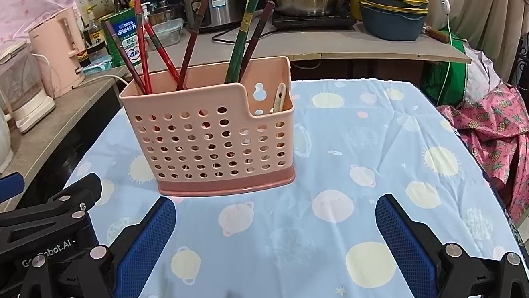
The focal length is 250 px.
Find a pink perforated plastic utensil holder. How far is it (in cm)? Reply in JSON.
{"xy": [209, 137], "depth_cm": 25.6}
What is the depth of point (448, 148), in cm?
33.0
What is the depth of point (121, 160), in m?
0.351
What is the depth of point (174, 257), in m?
0.230
